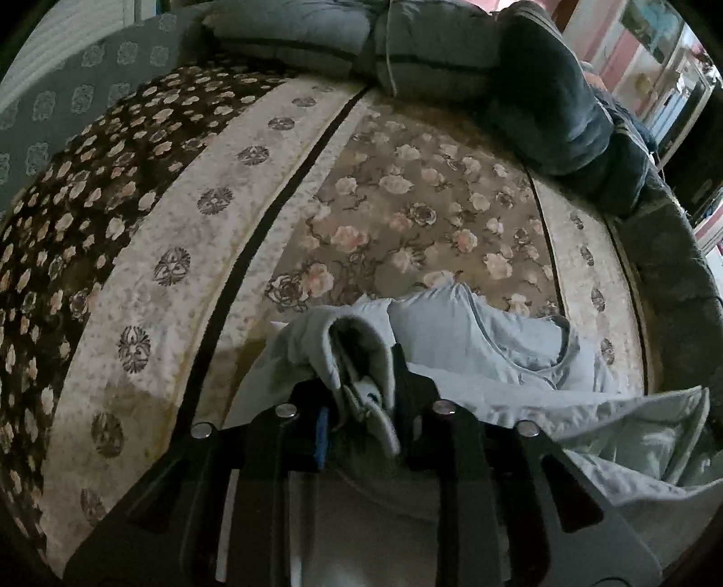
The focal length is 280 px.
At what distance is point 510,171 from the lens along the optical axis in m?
0.484

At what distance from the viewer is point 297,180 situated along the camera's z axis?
34.9cm

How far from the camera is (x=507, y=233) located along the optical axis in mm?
376

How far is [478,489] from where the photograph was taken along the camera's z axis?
45mm

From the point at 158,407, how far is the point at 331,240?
25.4 cm

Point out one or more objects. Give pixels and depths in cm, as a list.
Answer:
- bed (190, 253): 26.9 cm
- pale blue garment (487, 333): 23.7 cm

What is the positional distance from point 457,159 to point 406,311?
365 mm

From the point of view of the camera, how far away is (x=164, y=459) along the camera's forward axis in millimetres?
50

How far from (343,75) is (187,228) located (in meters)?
0.549

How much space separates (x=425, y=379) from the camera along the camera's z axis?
0.299 feet

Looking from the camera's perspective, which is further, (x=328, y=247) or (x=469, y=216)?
(x=469, y=216)

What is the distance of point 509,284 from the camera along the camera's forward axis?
328mm

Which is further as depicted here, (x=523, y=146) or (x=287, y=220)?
(x=523, y=146)

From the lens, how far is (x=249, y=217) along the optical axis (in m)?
0.306

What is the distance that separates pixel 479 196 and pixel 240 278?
0.367m

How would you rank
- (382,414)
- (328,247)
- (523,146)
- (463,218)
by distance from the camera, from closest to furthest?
1. (382,414)
2. (328,247)
3. (463,218)
4. (523,146)

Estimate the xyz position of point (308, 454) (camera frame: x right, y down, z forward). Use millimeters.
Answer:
(-13, 43, 63)

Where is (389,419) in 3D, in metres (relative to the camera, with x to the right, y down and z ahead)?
(0.009, 0.040, 0.080)
